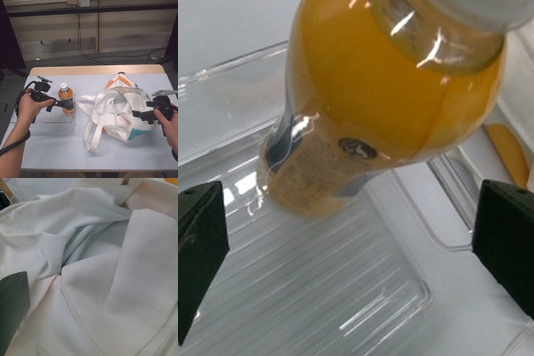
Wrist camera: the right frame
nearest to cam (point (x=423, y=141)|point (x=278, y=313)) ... point (x=423, y=141)
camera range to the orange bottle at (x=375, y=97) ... 7.6 centimeters
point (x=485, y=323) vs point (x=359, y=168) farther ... point (x=485, y=323)
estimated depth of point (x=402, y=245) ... 22.3 centimeters
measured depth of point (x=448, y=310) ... 22.4 centimeters
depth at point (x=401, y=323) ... 21.0 centimeters
